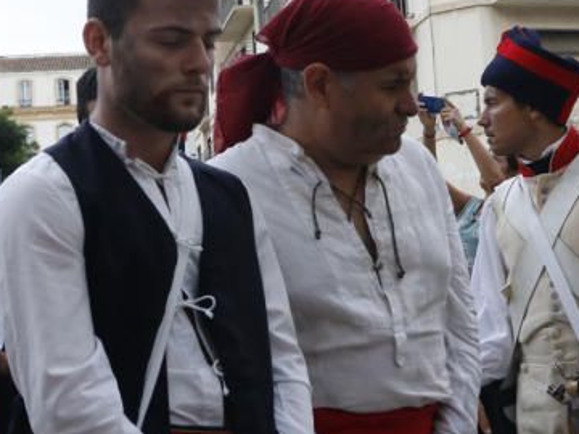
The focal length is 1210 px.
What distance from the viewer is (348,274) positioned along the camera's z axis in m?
2.62

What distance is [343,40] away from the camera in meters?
2.61

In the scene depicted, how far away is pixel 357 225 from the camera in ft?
8.97

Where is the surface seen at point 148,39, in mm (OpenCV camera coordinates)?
(-268, -339, 2298)

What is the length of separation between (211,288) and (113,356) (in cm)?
23

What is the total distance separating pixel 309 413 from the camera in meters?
2.32

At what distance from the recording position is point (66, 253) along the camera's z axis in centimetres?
208

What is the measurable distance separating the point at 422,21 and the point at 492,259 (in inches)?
893

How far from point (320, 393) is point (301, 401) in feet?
0.89

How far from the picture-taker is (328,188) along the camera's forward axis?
8.80 feet

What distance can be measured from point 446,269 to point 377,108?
43 centimetres

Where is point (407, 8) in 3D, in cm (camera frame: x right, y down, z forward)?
(267, -470, 2716)

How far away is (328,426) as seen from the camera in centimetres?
258

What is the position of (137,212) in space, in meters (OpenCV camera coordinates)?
(-0.27, -0.01, 2.18)

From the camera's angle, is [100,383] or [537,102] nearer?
[100,383]

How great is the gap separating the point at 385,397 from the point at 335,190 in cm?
48

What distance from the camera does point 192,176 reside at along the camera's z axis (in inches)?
94.0

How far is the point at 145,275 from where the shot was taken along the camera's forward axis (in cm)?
214

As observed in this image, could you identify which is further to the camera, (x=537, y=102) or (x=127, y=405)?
(x=537, y=102)

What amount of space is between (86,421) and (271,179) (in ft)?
2.86
